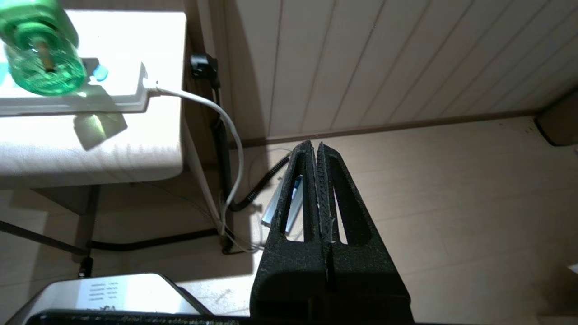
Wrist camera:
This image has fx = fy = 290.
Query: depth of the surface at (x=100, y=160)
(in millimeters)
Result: 316 millimetres
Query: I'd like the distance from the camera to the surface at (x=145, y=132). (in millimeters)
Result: 330 millimetres
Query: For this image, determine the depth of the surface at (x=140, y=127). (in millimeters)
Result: 333 millimetres
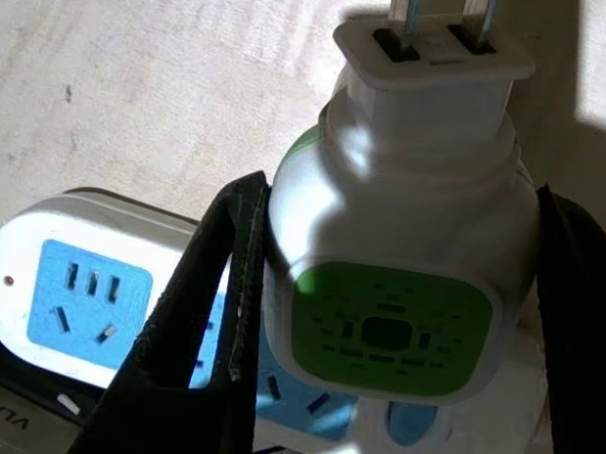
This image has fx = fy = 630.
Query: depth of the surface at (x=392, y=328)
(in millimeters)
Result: 108 millimetres
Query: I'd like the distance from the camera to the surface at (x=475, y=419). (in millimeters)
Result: 177 millimetres
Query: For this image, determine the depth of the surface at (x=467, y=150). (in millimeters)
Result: 95 millimetres
